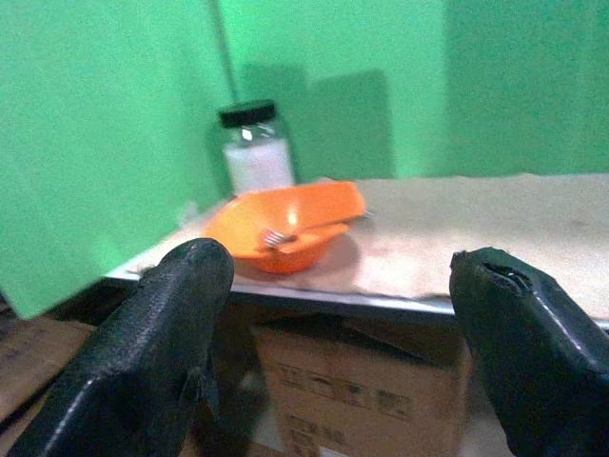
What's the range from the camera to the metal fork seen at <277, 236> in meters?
0.484 m
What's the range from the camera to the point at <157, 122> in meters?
0.538 m
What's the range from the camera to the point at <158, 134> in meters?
0.540 m
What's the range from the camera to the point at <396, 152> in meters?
0.611 m
